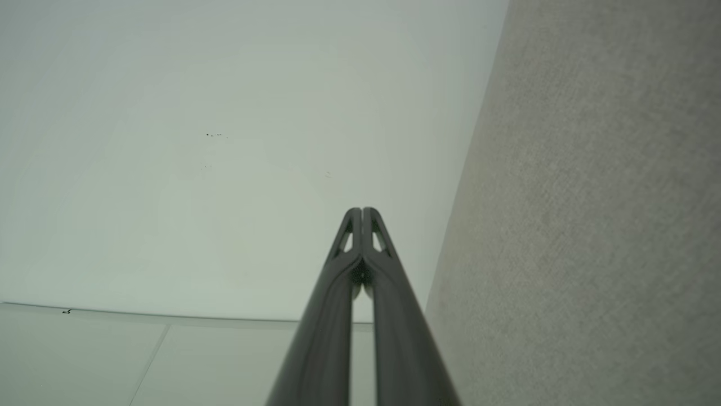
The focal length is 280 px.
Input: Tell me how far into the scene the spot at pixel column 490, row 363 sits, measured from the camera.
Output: 27.6 cm
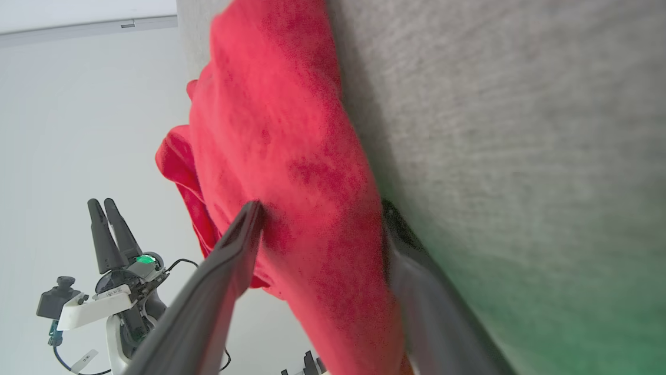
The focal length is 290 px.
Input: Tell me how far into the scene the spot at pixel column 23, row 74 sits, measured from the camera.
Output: 65.4 cm
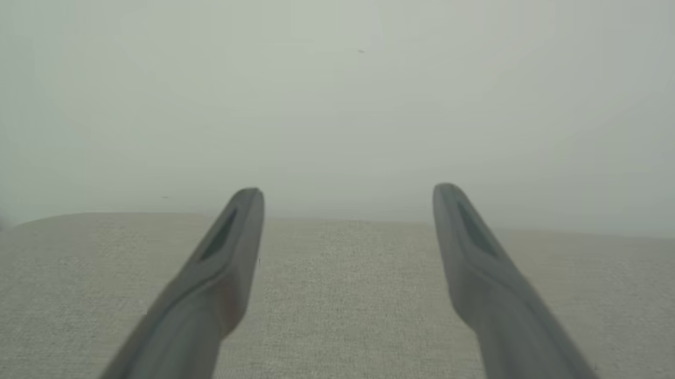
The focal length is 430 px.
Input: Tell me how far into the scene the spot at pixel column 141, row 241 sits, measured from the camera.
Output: 43.2 cm
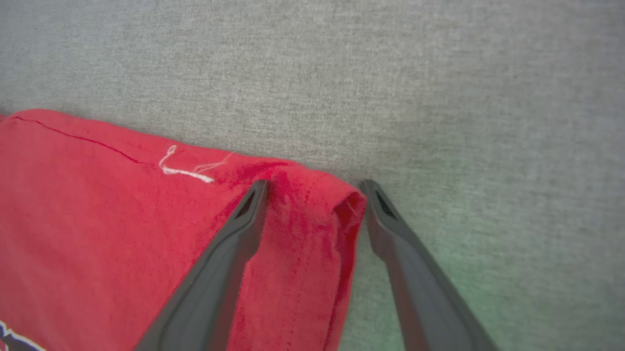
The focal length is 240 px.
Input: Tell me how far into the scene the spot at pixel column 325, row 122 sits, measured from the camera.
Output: 10.2 cm
